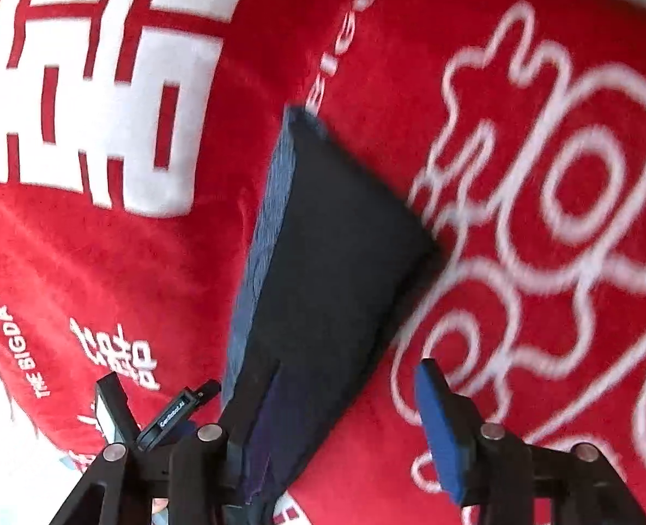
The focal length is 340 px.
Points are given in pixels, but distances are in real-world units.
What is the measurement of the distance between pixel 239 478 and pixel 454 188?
132 mm

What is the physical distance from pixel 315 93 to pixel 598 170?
7.78 inches

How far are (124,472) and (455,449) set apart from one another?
82mm

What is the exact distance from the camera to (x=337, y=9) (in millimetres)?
205

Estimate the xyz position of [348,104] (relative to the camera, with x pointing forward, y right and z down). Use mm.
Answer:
(194, 14, -99)

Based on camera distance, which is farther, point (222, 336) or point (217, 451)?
point (222, 336)

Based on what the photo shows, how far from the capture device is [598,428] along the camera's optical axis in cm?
7.6

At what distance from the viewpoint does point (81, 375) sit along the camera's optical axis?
44.0cm

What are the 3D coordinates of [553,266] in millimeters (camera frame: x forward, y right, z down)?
(98, 80, 0)

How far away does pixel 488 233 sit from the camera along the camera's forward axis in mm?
122

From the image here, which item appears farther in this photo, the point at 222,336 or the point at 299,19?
the point at 222,336

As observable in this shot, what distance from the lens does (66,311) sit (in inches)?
13.58

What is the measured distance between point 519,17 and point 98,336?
1.750 ft

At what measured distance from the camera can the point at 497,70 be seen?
0.109 metres

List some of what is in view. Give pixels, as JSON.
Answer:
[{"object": "pants", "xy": [325, 260]}]

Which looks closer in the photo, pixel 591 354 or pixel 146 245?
pixel 591 354

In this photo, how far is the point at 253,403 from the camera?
0.087 meters

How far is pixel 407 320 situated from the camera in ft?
0.523
